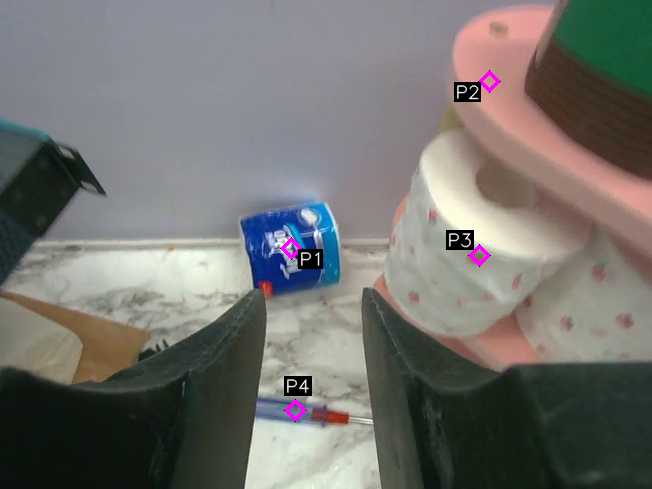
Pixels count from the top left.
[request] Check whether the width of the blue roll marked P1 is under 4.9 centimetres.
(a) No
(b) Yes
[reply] (a) No
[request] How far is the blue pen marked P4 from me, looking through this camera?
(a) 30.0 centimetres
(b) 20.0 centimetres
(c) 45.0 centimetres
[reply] (c) 45.0 centimetres
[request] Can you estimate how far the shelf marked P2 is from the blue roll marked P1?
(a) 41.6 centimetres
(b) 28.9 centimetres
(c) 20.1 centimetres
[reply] (b) 28.9 centimetres
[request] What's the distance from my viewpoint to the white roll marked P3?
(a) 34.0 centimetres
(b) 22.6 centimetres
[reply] (b) 22.6 centimetres
